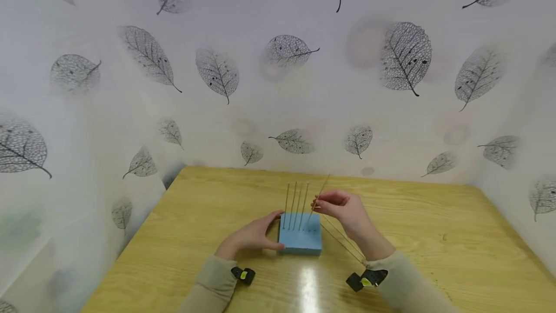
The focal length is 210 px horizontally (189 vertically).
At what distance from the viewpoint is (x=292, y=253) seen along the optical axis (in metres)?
0.499

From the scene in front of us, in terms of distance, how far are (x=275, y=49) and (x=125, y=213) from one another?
0.572m

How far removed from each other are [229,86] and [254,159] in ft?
0.909

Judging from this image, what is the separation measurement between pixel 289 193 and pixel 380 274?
333mm

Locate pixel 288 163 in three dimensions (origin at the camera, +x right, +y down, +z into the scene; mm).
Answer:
(34, 26, 685)

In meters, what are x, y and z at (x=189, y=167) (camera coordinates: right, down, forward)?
(-0.322, 0.045, 0.740)

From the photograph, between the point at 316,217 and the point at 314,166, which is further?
the point at 314,166

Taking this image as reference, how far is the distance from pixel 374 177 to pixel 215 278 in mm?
561

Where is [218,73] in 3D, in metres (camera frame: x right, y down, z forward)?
(-0.148, -0.225, 0.502)

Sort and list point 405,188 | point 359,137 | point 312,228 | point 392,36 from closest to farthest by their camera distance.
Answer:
point 392,36
point 312,228
point 359,137
point 405,188

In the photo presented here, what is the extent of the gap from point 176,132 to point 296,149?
15.37 inches

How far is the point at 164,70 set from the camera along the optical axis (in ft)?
1.693

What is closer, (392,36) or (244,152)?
(392,36)

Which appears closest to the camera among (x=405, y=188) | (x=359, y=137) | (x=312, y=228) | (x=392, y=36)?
(x=392, y=36)

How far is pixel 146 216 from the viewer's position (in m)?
0.584

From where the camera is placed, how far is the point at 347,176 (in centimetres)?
69.7

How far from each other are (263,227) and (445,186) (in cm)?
59.0

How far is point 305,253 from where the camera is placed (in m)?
0.497

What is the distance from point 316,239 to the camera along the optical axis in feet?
1.584

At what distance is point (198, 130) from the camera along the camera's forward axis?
25.18 inches

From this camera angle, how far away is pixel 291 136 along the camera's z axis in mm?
609

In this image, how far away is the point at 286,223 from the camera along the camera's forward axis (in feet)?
1.680

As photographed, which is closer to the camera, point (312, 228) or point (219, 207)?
point (312, 228)
